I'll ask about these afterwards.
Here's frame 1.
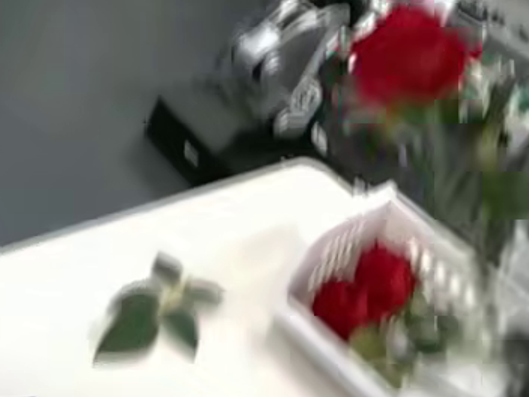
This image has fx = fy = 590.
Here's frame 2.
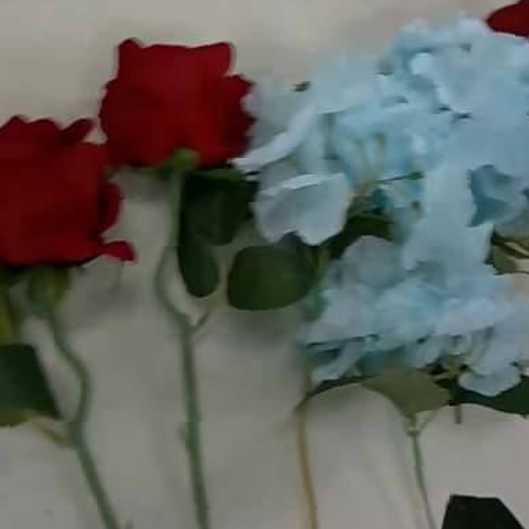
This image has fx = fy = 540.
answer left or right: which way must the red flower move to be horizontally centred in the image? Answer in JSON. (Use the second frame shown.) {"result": "right"}
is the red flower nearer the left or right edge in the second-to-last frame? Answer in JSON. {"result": "right"}
